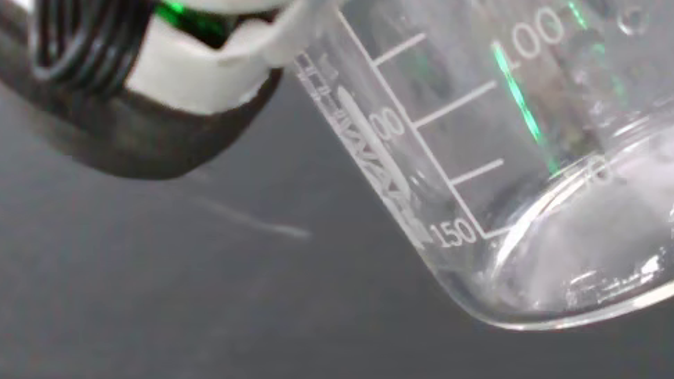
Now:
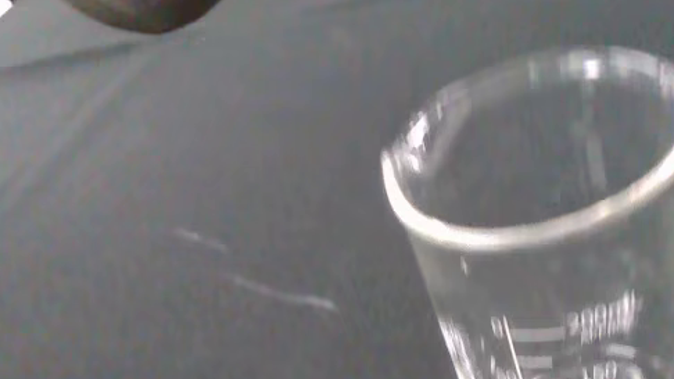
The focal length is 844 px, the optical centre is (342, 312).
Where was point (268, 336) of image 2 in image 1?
[239, 253]
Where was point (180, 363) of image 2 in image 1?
[150, 270]
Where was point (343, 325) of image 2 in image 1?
[313, 248]
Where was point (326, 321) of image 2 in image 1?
[298, 243]
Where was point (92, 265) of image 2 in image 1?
[77, 180]
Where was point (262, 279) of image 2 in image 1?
[241, 203]
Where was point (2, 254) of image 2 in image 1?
out of view
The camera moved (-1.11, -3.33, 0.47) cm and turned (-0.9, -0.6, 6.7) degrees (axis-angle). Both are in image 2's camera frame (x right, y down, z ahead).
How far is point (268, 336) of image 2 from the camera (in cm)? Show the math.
Match in image 1: (239, 253)
Lens distortion: small
Without the rotation = (239, 253) rotated by (0.9, 0.6, -6.7) degrees = (241, 252)
Parallax in y = 252 − 336 = -84 px
Pixels from centre = 252 − 312 = -60 px
Depth = (focal length × move down − pixels from centre × move ahead) ÷ parallax = (844 × (-3.33) − (-60) × 0.47) ÷ (-84) = (-2810.52 − (-28.2)) ÷ (-84) = -2782.32 ÷ (-84) = 33.1 cm
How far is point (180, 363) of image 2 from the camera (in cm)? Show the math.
Match in image 1: (150, 270)
Lens distortion: small
Without the rotation = (150, 270) rotated by (0.9, 0.6, -6.7) degrees = (155, 279)
Parallax in y = 279 − 363 = -84 px
Pixels from centre = 279 − 312 = -33 px
Depth = (focal length × move down − pixels from centre × move ahead) ÷ parallax = (844 × (-3.33) − (-33) × 0.47) ÷ (-84) = (-2810.52 − (-15.51)) ÷ (-84) = -2795.01 ÷ (-84) = 33.3 cm
